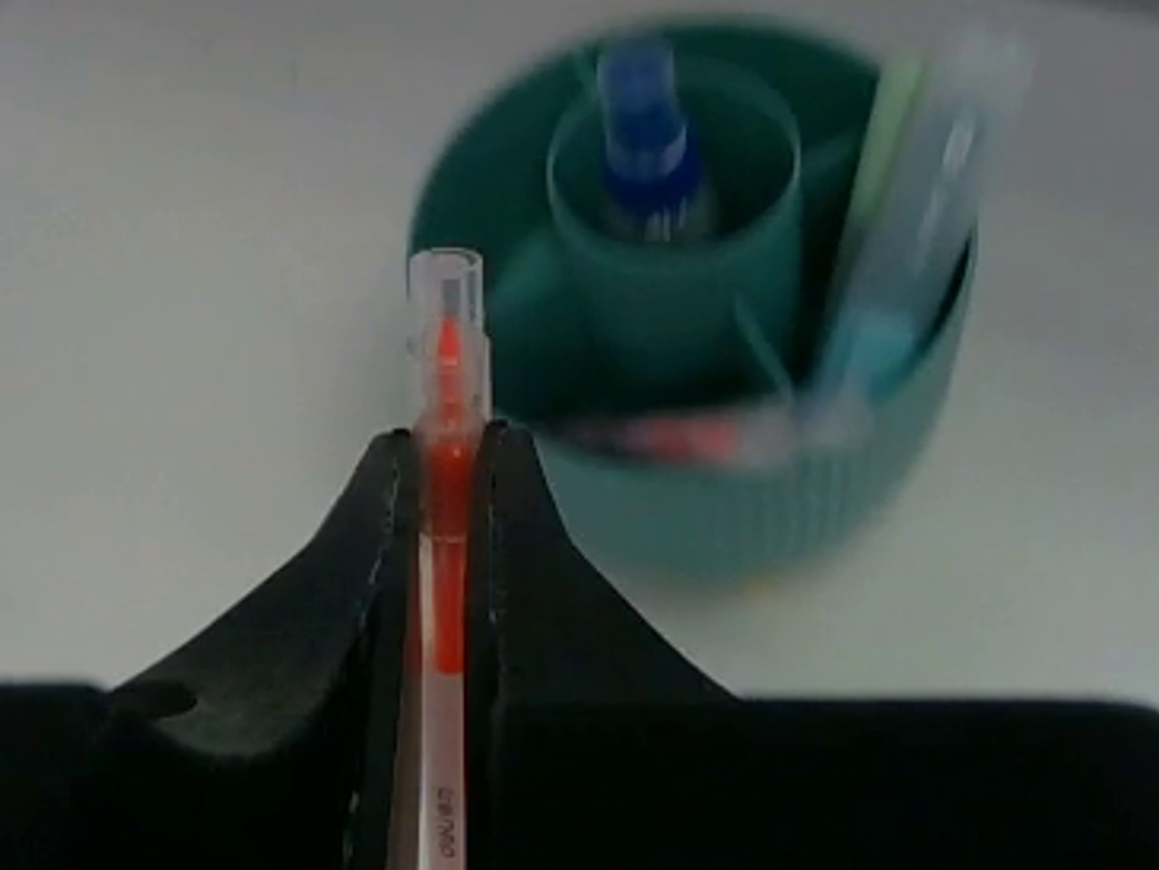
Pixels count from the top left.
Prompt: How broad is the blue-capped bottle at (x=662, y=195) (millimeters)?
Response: It measures about 22 millimeters.

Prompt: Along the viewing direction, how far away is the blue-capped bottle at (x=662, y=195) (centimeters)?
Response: Estimated at 30.5 centimeters.

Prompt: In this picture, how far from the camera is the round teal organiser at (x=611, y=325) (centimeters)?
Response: The depth is 33.3 centimeters.

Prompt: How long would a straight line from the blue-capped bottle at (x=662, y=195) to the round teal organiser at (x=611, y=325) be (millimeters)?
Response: I get 43 millimeters.

